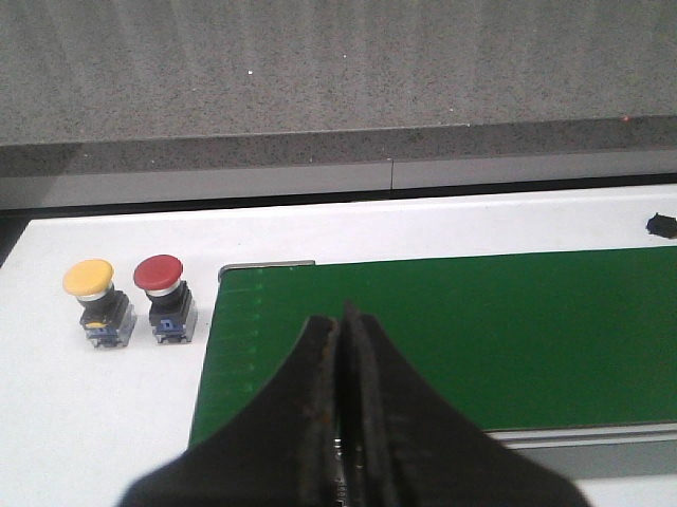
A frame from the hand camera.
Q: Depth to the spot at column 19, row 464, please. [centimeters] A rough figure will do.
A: About 38 cm from the camera.
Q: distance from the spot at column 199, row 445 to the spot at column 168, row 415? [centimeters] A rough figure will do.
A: ~37 cm
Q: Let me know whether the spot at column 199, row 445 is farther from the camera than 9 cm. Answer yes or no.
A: no
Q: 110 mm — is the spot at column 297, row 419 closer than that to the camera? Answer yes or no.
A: yes
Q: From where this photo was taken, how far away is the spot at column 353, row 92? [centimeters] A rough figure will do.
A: It's roughly 60 cm from the lens.
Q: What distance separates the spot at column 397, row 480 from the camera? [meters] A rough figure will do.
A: 0.06 m.
